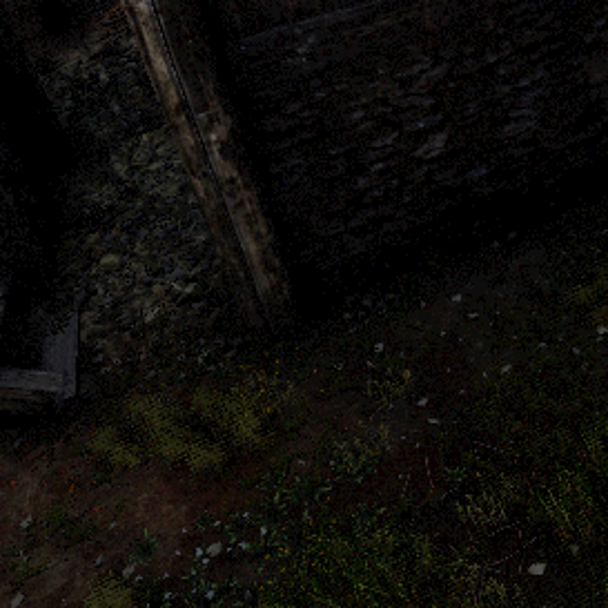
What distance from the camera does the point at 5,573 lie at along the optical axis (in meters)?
6.00

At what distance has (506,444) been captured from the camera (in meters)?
5.06

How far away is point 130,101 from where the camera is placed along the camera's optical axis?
38.4 feet

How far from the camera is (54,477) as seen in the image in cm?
672

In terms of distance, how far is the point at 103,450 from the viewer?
6604 mm

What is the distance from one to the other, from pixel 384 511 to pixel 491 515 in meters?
0.75

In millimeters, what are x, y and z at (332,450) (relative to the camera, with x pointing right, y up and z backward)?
(269, -1176, -5706)

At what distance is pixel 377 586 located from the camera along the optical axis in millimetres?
4082

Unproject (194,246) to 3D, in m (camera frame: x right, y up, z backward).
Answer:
(-1.18, 0.66, -8.55)

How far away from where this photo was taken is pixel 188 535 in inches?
218

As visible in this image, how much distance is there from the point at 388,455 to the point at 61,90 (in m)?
9.88

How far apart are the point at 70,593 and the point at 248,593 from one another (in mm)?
1566

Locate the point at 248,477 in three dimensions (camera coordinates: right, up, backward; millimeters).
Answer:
(-399, -1401, -5863)

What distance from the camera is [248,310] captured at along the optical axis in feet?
22.4

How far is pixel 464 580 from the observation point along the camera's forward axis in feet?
14.3

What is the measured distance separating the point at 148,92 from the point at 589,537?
999 cm
